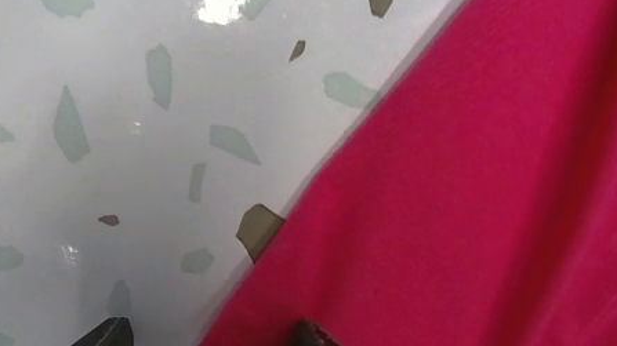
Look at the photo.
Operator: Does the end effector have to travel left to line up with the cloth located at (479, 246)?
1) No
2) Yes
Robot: 1)
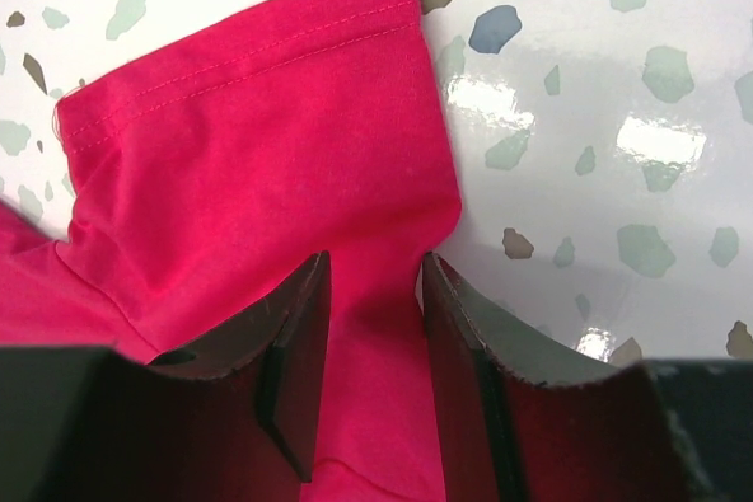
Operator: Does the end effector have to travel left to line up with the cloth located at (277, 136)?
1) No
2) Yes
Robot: 2)
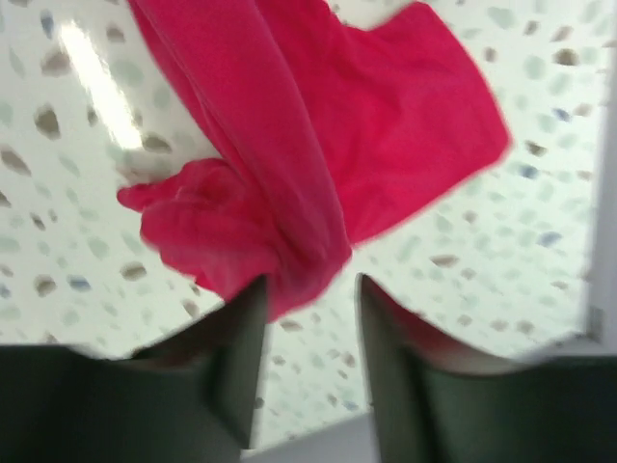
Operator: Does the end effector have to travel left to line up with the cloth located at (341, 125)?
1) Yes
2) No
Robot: 2)
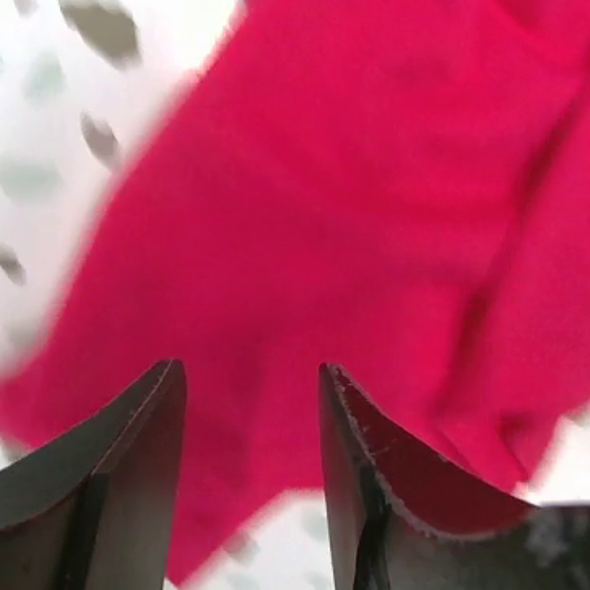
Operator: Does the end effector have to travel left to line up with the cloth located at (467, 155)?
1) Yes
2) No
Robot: 2)
